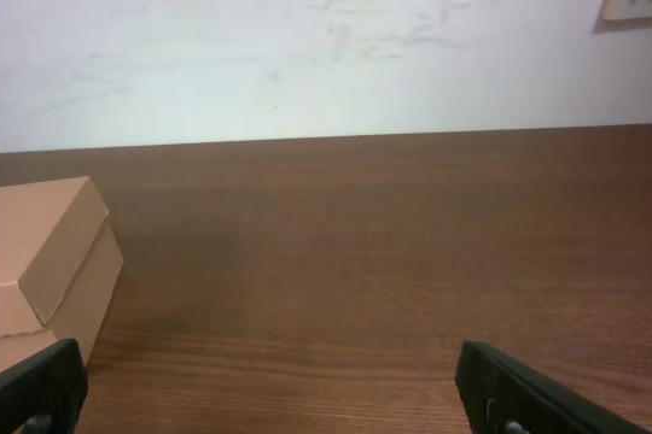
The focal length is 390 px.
**Question:** How far apart sideways are the gripper tips and the box at (7, 258), and in what direction? No need to be exact.
**Answer:** It's 171 millimetres left.

**Question:** Project the fingertip-to-box at (7, 258) vector onto the approach axis: how long is it? No need to be exact.
**Answer:** The box at (7, 258): 141 millimetres.

